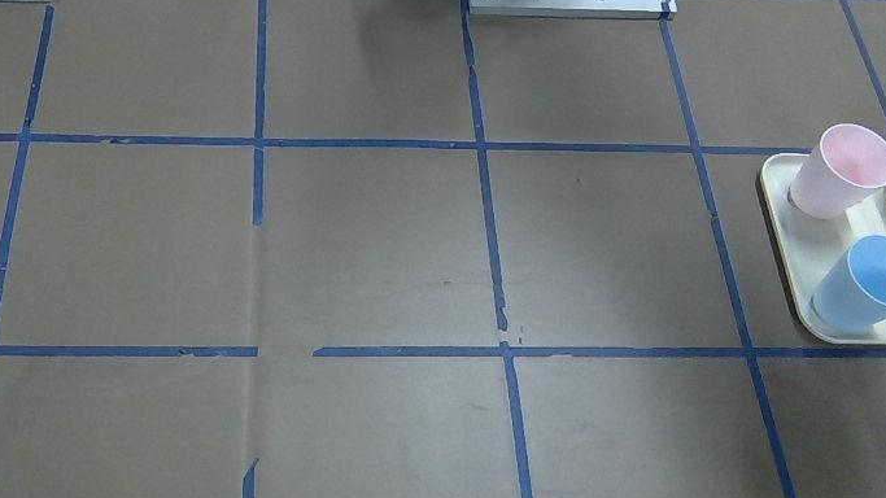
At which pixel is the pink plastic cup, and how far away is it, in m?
(847, 161), 0.938 m
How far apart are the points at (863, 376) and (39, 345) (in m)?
0.79
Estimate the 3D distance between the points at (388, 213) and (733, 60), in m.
0.46
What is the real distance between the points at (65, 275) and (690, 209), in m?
0.65
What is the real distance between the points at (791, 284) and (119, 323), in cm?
66.8
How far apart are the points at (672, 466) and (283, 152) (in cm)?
48.6
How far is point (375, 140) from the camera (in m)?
0.98
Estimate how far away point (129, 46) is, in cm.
103.2
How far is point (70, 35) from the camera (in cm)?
103.4
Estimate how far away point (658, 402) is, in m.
0.85
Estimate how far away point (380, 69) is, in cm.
103.1
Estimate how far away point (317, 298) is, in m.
0.88
